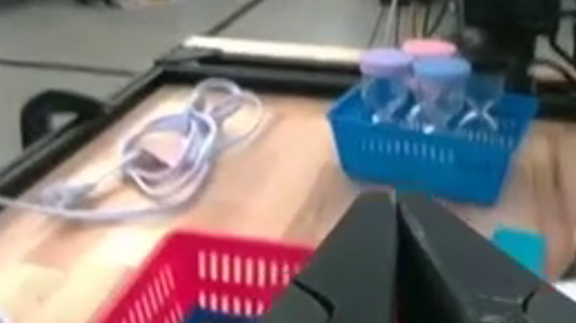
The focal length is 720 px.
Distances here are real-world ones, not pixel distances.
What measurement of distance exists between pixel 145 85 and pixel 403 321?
2.259 feet

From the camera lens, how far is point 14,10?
165.06 inches

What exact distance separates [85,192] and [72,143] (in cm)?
8.9

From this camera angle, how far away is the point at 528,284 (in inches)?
2.97

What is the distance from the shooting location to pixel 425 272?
3.29 inches

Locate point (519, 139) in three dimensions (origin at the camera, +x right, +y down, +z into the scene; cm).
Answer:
(17.9, -1.7, 54.6)

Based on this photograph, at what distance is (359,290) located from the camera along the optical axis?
0.243 feet

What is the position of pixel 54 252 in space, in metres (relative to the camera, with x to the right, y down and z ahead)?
(-0.156, 0.060, 0.502)

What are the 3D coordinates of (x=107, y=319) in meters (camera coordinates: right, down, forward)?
(-0.083, 0.073, 0.350)

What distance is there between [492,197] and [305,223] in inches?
5.58

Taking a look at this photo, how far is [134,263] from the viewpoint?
1.607ft

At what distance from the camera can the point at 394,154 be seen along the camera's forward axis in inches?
21.82

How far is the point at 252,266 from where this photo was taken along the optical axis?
1.339 feet

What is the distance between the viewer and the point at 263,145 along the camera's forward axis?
25.47 inches

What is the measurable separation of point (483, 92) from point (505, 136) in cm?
4.3

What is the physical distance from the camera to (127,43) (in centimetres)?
364.4
